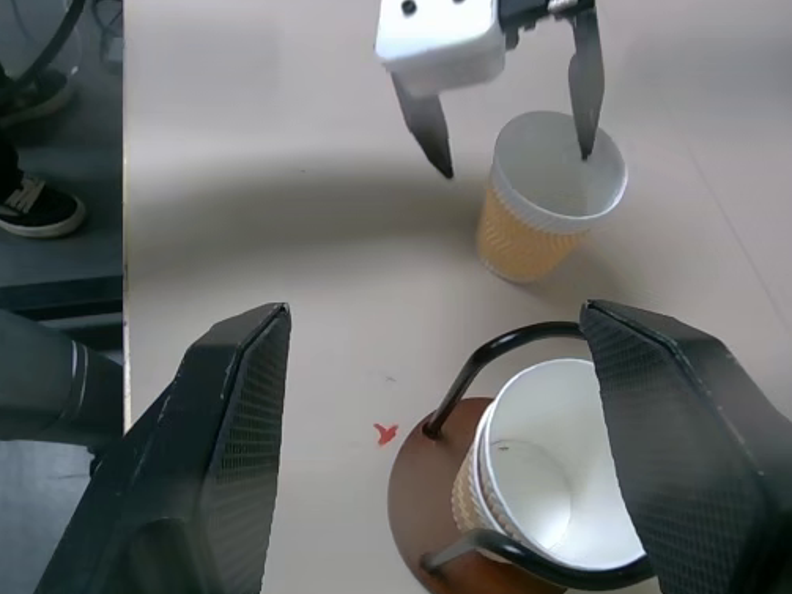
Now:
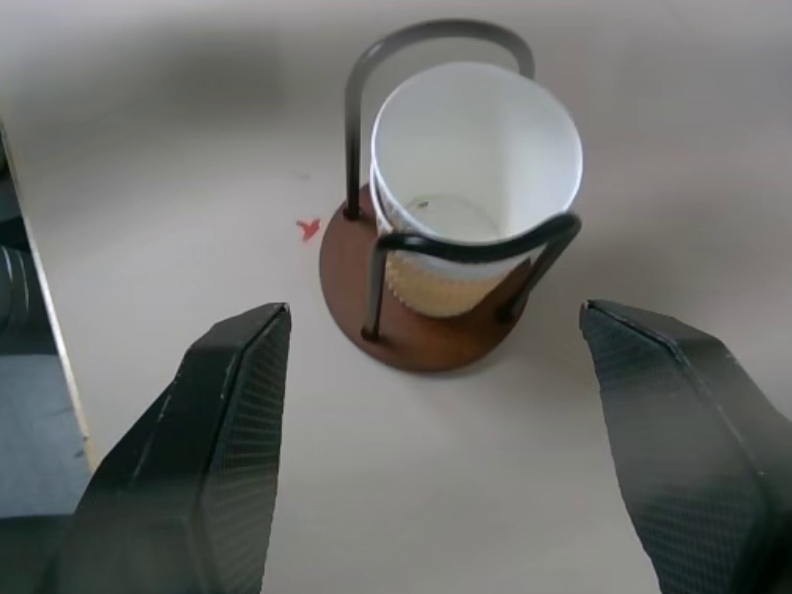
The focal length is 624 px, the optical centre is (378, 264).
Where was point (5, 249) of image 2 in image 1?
[75, 344]
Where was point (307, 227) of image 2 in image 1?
[384, 432]
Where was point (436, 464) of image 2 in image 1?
out of view
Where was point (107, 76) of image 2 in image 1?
[230, 238]
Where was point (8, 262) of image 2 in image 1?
[75, 359]
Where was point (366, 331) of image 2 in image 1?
[424, 561]
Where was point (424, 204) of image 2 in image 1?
[505, 448]
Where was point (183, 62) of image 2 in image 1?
[301, 239]
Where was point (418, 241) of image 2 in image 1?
[519, 548]
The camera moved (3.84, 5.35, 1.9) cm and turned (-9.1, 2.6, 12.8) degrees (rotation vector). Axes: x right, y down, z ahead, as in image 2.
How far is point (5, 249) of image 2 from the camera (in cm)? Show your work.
Same point in image 1: (75, 344)
Lens distortion: small
Corrected for the turn = (75, 344) rotated by (9.1, -2.6, -12.8) degrees = (59, 315)
Shift in y = 315 - 249 = 66 px
Pixels from centre = 315 - 264 = 51 px
Depth = (focal length * move down - pixels from centre * move ahead) / shift = (624 * 5.35 - 51 * 1.9) / 66 = (3338.4 - 96.9) / 66 = 3241.5 / 66 = 49.1 cm
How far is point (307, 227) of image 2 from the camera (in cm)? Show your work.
Same point in image 1: (384, 432)
Lens distortion: small
Corrected for the turn = (384, 432) rotated by (9.1, -2.6, -12.8) degrees = (381, 328)
Shift in y = 328 - 227 = 101 px
Pixels from centre = 328 - 264 = 64 px
Depth = (focal length * move down - pixels from centre * move ahead) / shift = (624 * 5.35 - 64 * 1.9) / 101 = (3338.4 - 121.6) / 101 = 3216.8 / 101 = 31.8 cm
